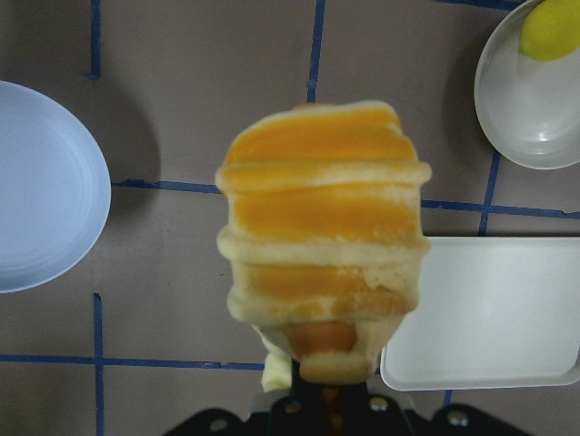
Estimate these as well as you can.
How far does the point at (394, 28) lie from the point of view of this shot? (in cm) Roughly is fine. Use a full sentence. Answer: The point at (394, 28) sits 48 cm from the camera.
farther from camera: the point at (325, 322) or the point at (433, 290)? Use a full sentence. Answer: Depth comparison of the point at (325, 322) and the point at (433, 290): the farther is the point at (433, 290).
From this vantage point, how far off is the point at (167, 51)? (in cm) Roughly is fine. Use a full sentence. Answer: The point at (167, 51) is at a depth of 47 cm.
